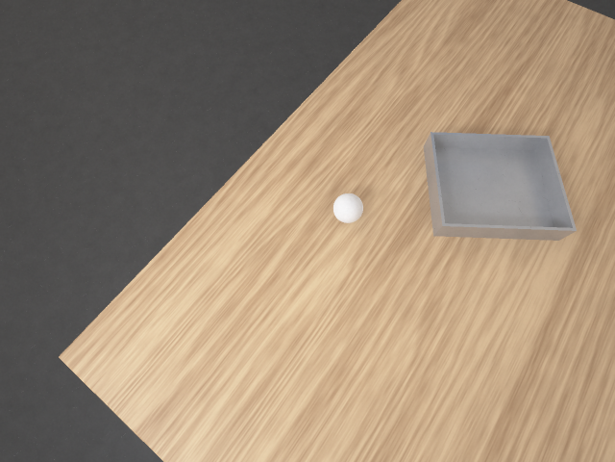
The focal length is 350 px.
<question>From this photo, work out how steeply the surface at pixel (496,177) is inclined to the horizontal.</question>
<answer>0 degrees</answer>
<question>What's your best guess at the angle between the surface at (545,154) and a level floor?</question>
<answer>90 degrees</answer>
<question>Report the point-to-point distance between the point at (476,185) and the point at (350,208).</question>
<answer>212 millimeters</answer>
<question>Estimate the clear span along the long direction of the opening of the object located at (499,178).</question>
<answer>173 millimeters</answer>
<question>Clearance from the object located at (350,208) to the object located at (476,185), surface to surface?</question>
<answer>105 millimeters</answer>
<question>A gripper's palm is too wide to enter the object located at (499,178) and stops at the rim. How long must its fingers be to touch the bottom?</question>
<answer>32 millimeters</answer>
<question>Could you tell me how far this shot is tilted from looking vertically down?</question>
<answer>23 degrees</answer>
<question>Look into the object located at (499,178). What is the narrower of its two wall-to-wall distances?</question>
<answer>150 millimeters</answer>
